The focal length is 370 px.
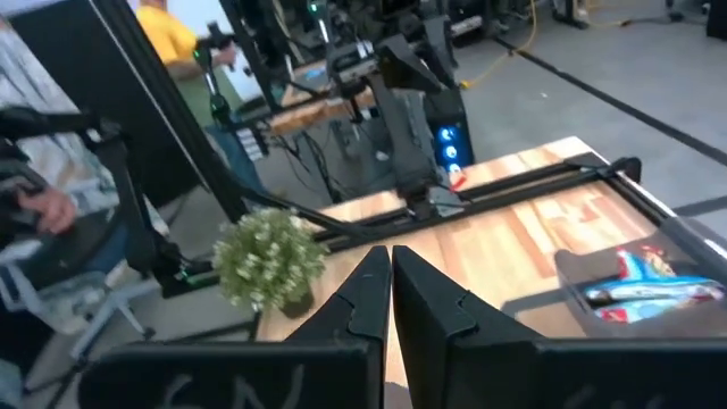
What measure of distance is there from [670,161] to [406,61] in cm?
215.5

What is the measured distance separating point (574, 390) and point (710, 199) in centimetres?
220.4

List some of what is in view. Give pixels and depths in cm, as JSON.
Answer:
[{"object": "potted plant", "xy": [267, 260], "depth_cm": 57.2}]

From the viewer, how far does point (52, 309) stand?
2275 millimetres

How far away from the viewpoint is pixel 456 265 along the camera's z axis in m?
0.68

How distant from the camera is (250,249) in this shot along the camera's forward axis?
0.58m

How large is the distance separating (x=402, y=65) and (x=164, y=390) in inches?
15.36

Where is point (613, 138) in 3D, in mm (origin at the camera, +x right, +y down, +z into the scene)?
(1520, -376, 2195)

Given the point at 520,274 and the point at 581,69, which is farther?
the point at 581,69

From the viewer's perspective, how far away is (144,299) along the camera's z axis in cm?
237.0

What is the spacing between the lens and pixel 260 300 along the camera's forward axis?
57.8 centimetres

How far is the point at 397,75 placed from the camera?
0.41 meters

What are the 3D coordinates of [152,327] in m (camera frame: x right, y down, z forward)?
(-1.172, 0.716, 2.071)

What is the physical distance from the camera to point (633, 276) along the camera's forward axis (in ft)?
1.63

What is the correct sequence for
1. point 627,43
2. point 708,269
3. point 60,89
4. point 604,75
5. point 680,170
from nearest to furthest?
point 708,269 → point 680,170 → point 60,89 → point 604,75 → point 627,43

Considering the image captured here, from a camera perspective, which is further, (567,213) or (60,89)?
(60,89)

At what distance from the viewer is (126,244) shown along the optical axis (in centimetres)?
77.7

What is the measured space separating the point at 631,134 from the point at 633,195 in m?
1.91
